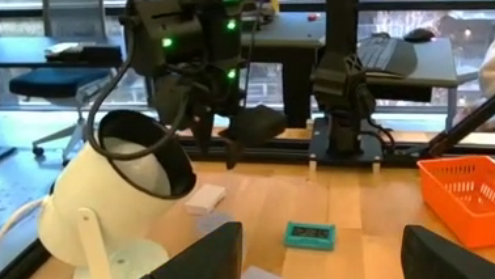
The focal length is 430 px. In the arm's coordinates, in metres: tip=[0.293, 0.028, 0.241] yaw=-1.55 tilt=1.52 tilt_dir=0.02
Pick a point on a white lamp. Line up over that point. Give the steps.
White lamp: pixel (110, 197)
Spot straight below the gripper: below the image
Error right in the image ~ -0.165 m
Error up in the image ~ 0.247 m
Image right, in the arm's axes = (cos(yaw), sin(yaw)) = (cos(-1.55), sin(-1.55)) = (0.021, -1.000)
Image up, in the arm's axes = (-sin(yaw), cos(yaw)) = (1.000, 0.021)
Move = error right * image right + error up * image up = -0.165 * (0.021, -1.000) + 0.247 * (1.000, 0.021) = (0.244, 0.170) m
Goal = tip + move = (0.293, 0.028) + (0.244, 0.170) = (0.537, 0.198) m
Distance to move = sqrt(0.244**2 + 0.170**2) = 0.297 m
Lined up to begin with (within 0.02 m)? 0.297 >= 0.02, so no
